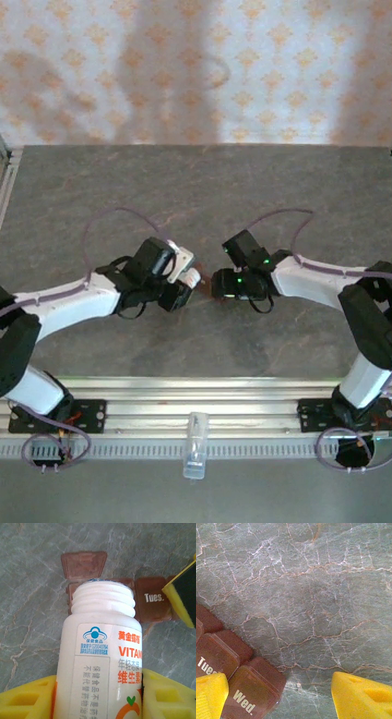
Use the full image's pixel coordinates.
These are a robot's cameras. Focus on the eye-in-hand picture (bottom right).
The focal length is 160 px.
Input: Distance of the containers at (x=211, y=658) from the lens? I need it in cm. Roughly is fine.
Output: 9 centimeters.
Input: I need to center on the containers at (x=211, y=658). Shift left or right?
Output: Going by the photo, left.
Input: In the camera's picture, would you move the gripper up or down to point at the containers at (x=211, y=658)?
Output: Move up in the image.
